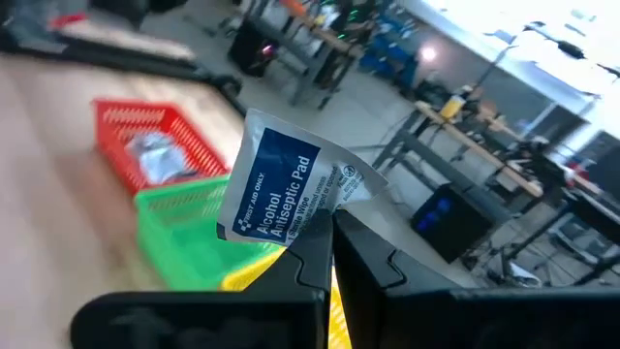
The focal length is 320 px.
I wonder if point 236,15 is further away from the camera than point 173,271. (Y/N)
Answer:
Y
Along the viewing direction, how far away is point 493,204? Report lengths in centimeters. Just the number.
Answer:
254
What's the distance between point 236,15 and point 173,271? Report lengths in centimeters. Just the number.
Answer:
523
